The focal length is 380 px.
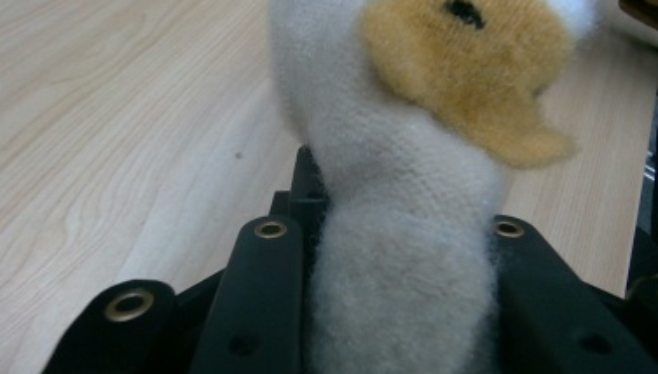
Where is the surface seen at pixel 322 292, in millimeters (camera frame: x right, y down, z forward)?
(-1, 20, 71)

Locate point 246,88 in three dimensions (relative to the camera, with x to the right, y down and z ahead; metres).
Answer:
(-0.053, -0.064, 0.244)

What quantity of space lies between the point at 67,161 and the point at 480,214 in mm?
218

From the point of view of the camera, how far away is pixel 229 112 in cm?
23.4

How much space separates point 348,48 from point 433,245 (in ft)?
0.136

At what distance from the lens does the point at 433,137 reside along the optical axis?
7.0cm

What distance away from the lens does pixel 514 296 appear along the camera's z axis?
0.203 feet

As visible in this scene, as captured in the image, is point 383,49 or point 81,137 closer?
point 383,49

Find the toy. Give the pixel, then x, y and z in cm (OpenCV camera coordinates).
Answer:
(397, 257), at (1.2, 1.2, 6.6)

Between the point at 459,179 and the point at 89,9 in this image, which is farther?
the point at 89,9

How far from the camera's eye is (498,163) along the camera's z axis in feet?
0.243

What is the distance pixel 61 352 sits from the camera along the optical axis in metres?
0.054

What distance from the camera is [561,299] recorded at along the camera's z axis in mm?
60

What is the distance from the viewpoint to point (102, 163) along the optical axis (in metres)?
0.209

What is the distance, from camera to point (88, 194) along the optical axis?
0.655 ft

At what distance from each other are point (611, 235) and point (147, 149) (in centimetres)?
28.7

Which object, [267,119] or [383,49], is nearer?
[383,49]

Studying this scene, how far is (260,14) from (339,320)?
0.867ft
